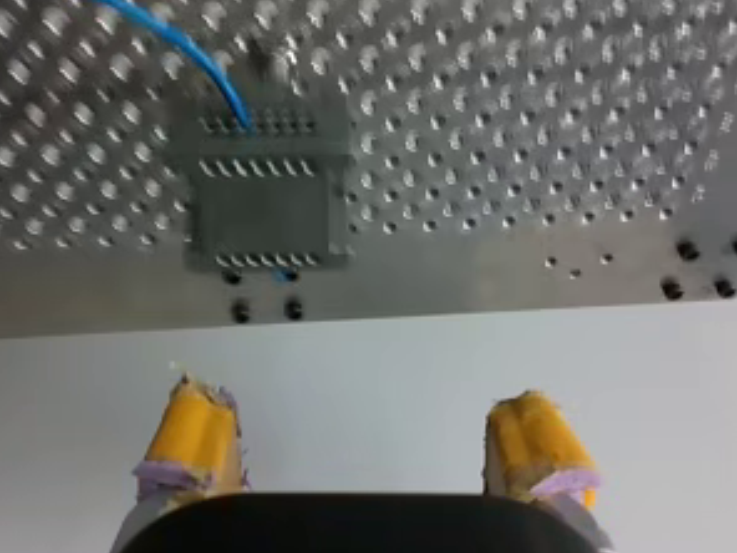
Euclidean distance the holder seen at <260, 207> to point <295, 342> = 18.0 inches
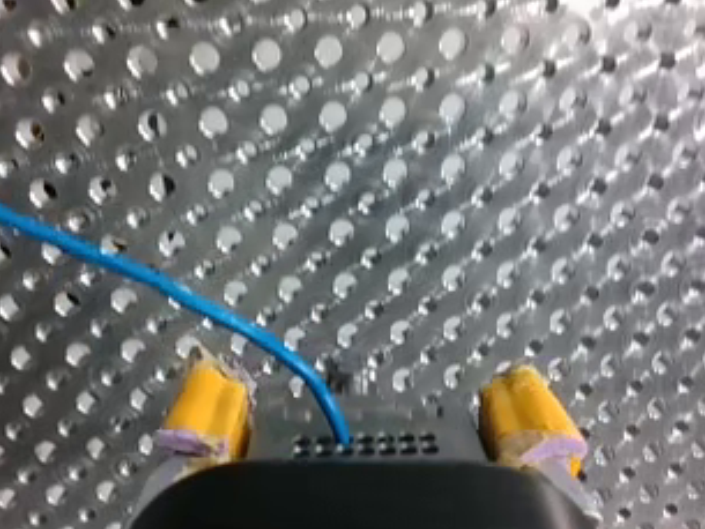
Euclidean distance point <142, 361> to point <334, 421> = 6.6 inches
